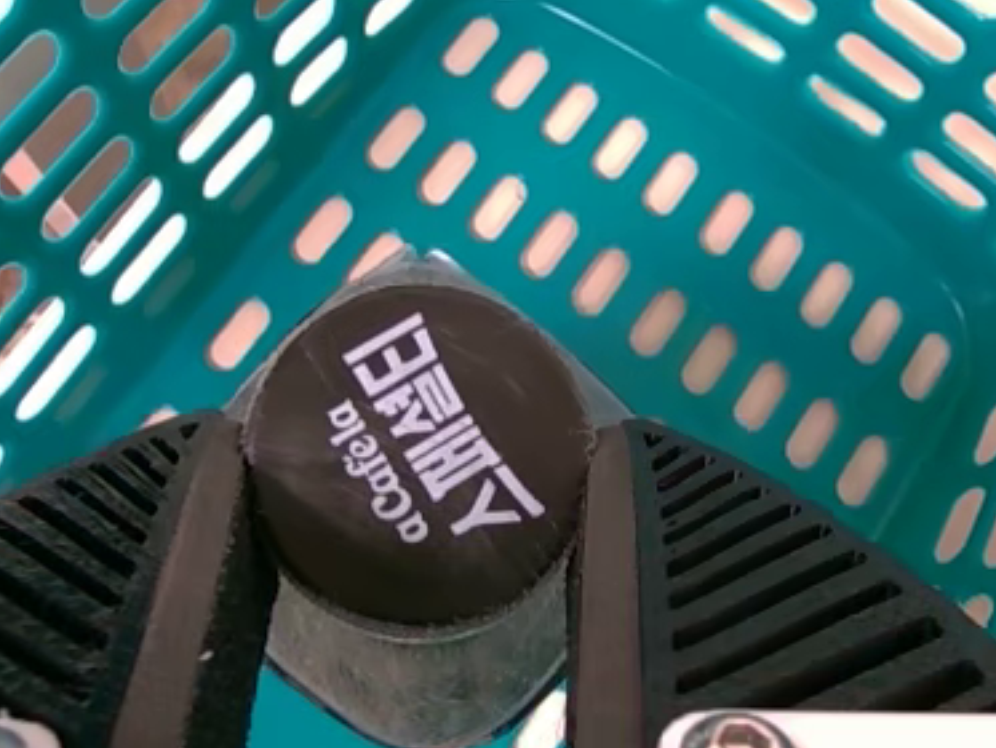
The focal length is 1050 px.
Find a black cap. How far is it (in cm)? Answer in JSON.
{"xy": [417, 439], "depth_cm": 11.8}
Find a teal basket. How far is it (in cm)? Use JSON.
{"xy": [879, 89], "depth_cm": 27.4}
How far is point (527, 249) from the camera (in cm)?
29.7
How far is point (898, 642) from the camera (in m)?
0.087
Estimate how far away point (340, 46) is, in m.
0.271
